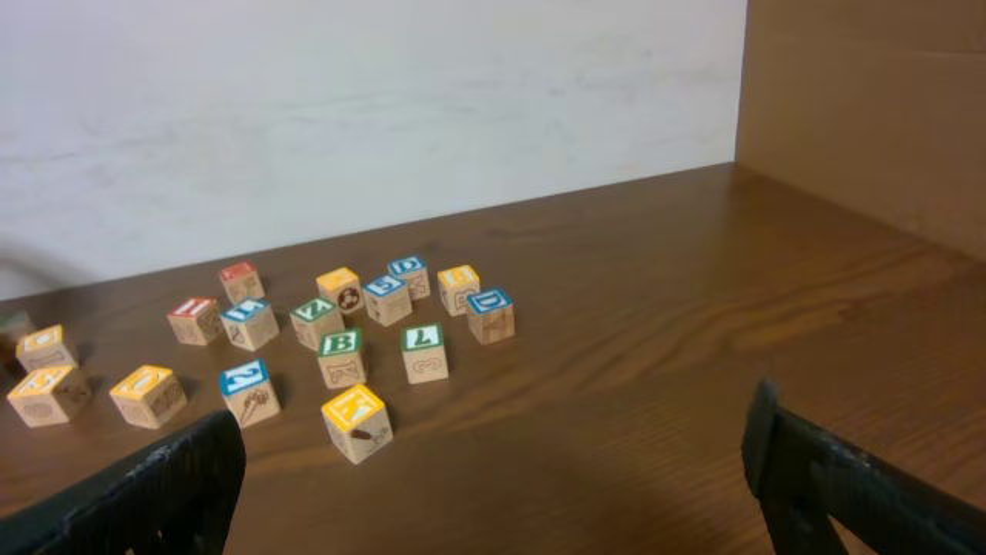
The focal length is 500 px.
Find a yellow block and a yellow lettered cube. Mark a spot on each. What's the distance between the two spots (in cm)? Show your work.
Yellow block: at (358, 403), depth ≈ 31.0 cm
Yellow lettered cube: at (50, 395), depth ≈ 34.7 cm
Gap across the image ≈ 22.7 cm
Depth gap = 34.7 - 31.0 = 3.7 cm
Distance = √(gap across the image² + depth gap²) = √(22.7² + 3.7²) = 23.0 cm
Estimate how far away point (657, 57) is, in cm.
63.3
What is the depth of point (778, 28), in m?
0.615
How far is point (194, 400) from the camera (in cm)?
37.1
